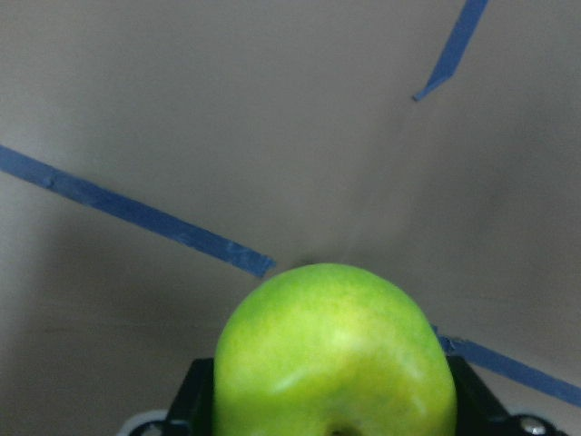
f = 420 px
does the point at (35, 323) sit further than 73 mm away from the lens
Yes.
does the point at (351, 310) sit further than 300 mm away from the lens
No.
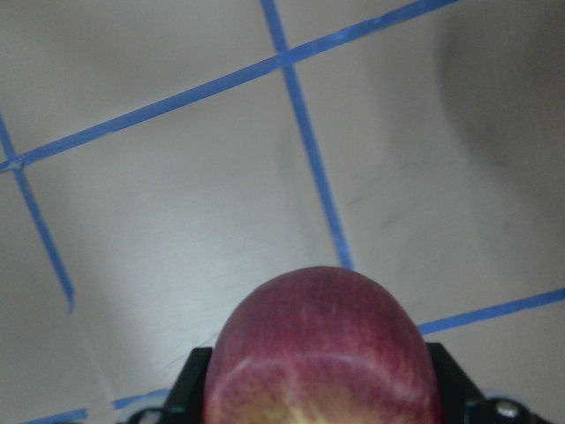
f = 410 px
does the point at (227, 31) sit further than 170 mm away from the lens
Yes.
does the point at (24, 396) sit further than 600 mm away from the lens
No.
